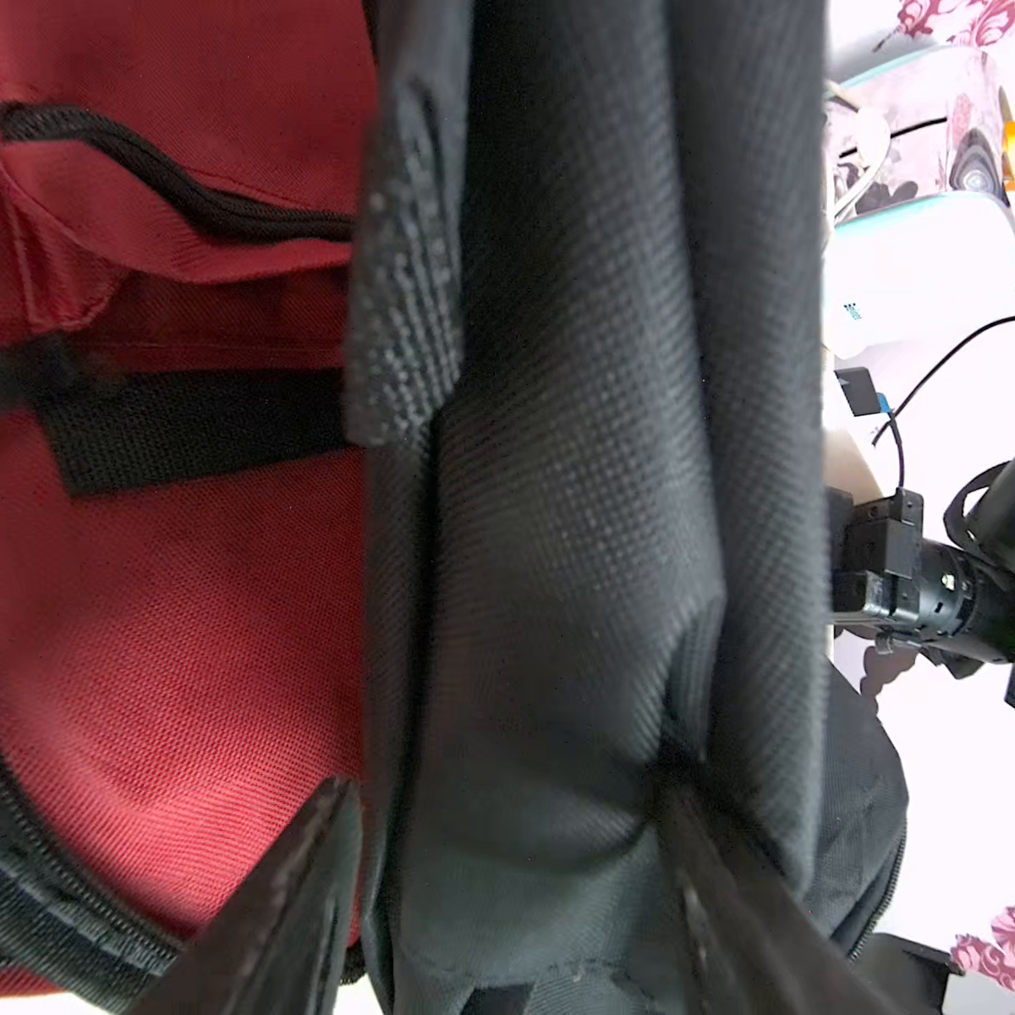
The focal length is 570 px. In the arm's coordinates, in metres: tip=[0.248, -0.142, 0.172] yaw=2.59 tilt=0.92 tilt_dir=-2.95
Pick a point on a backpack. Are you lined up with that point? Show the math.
Backpack: at (69, 579)
Where the gripper would land, going straight down: (500, 812)
Gap right in the picture ≈ -0.051 m
Gap up in the picture ≈ 0.035 m
Picture right, in the arm's axes = (cos(yaw), sin(yaw)) = (cos(2.59), sin(2.59)) = (-0.852, 0.524)
Picture up, in the arm's axes = (-sin(yaw), cos(yaw)) = (-0.524, -0.852)
Move = gap right × picture right + gap up × picture up = -0.051 × (-0.852, 0.524) + 0.035 × (-0.524, -0.852) = (0.025, -0.057) m
New position = tip + move = (0.248, -0.142) + (0.025, -0.057) = (0.273, -0.199) m
Distance to move = √(0.025² + (-0.057)²) = 0.062 m
Lined up (within 0.02 m)? 0.062 ≥ 0.02, so no
